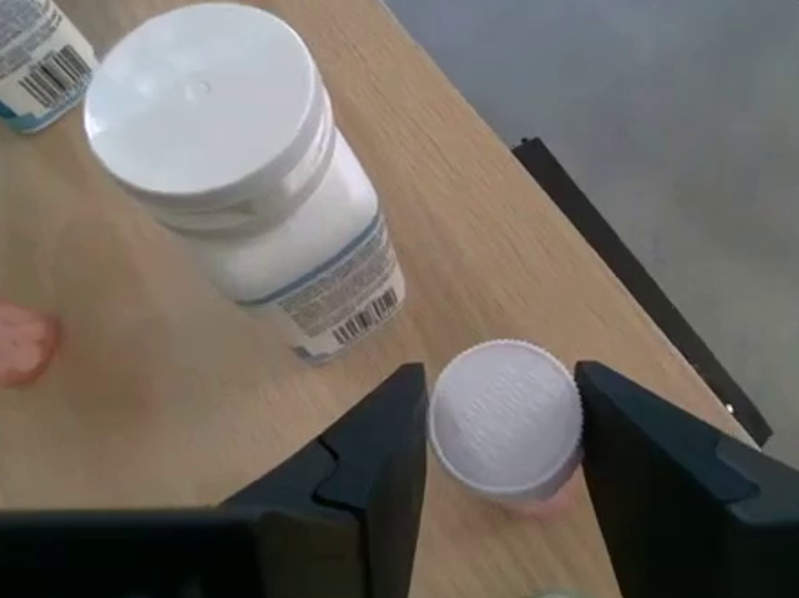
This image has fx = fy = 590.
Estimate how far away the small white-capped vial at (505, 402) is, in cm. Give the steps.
Physical span: about 2.6 cm
Edge pixels: (505, 339), (505, 504)
Apparent span = 504 - 339 = 165 px
Distance from the camera = focal length * physical span / apparent span = 590 * 2.6 / 165 = 9.3 cm
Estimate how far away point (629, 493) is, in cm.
8.2
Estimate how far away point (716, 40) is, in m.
1.41
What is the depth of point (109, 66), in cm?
9.8
